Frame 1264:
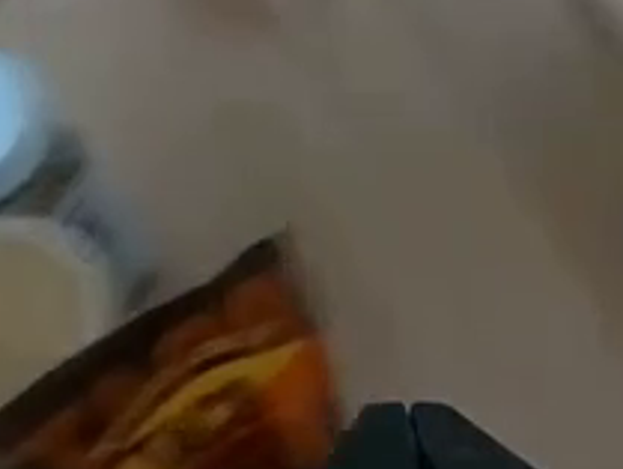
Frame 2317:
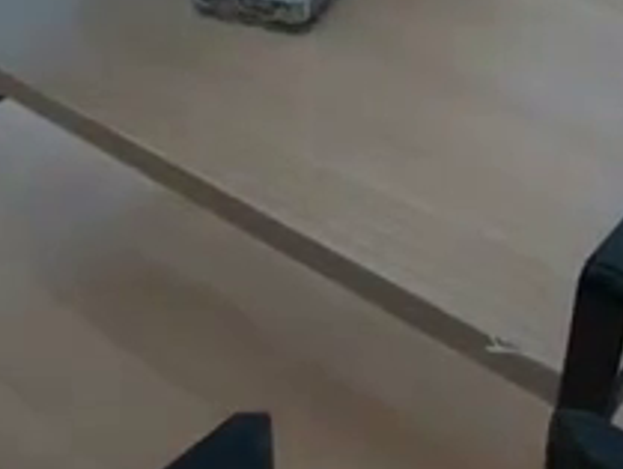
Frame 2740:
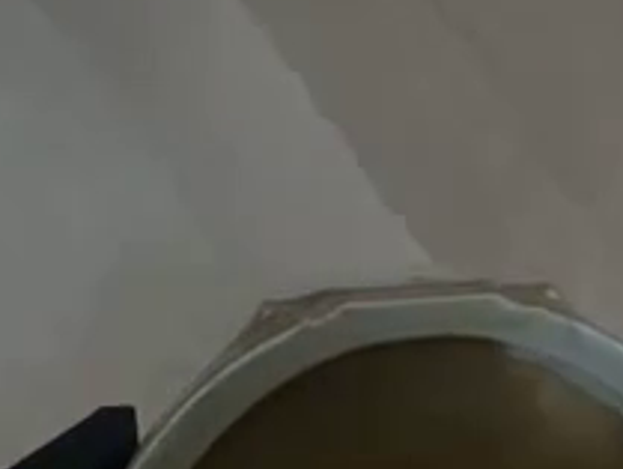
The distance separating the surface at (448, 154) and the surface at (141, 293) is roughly 9.3 centimetres.
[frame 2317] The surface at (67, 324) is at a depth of 41.8 centimetres.
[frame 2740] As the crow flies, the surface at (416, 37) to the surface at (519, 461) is 20.7 centimetres.
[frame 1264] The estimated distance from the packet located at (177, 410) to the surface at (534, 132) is 19.2 centimetres.
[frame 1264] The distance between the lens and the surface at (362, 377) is 32.4 centimetres.
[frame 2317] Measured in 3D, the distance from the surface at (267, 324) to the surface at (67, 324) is 8.7 centimetres.
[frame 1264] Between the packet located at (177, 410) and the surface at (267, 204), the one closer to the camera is the packet located at (177, 410).
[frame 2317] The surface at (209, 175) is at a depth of 25.2 centimetres.
